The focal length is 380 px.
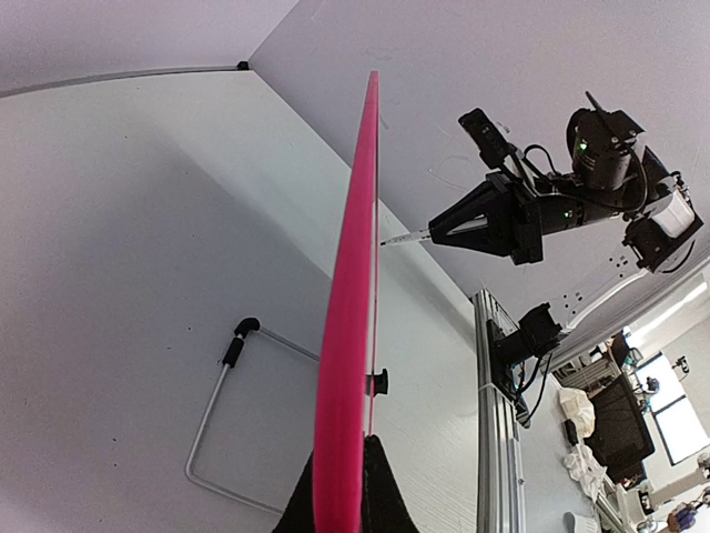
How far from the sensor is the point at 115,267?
0.853ft

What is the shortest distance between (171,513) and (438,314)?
1.746 feet

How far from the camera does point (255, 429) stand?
26.8cm

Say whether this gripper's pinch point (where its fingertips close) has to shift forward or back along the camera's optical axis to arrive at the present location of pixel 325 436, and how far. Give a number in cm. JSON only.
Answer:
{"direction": "back", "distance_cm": 3.4}

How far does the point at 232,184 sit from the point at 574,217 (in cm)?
37.9

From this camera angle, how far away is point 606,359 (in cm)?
202.8

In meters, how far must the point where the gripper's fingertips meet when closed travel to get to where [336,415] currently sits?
0.042

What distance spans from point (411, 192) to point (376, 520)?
743 mm

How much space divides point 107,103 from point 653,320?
4320 mm

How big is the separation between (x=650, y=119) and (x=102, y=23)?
3.030 feet

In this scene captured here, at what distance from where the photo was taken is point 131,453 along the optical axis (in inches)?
7.48

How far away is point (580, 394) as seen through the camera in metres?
0.843

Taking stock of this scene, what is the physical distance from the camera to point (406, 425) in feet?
1.303

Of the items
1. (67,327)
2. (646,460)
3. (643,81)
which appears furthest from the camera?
(646,460)

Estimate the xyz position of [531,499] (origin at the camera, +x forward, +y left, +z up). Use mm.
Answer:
(474, -303, -384)

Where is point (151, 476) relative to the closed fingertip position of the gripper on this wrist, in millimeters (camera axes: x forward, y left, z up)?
(97, 121, -83)

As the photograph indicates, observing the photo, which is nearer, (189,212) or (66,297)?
(66,297)

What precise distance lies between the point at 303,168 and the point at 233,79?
225 millimetres

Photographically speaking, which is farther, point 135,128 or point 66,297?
point 135,128

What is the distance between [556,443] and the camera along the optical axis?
671 millimetres

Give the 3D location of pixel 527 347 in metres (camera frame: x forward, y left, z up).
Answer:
(0.635, -0.342, -0.160)

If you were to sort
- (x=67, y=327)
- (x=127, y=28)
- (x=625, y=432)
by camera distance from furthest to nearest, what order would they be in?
(x=625, y=432)
(x=127, y=28)
(x=67, y=327)

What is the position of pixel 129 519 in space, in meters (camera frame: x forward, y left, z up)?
(0.162, 0.127, -0.152)

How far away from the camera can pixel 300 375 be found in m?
0.336

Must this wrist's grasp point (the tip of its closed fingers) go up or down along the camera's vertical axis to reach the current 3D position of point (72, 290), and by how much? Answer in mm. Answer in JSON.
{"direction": "up", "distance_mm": 32}

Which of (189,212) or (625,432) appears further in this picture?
(625,432)

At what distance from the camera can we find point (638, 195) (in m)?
0.292
